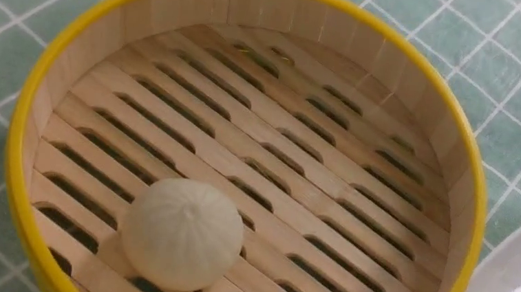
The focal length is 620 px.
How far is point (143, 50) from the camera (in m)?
0.343
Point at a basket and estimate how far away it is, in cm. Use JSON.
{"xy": [224, 79], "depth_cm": 35.0}
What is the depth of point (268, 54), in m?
0.360
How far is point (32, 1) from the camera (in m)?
0.371
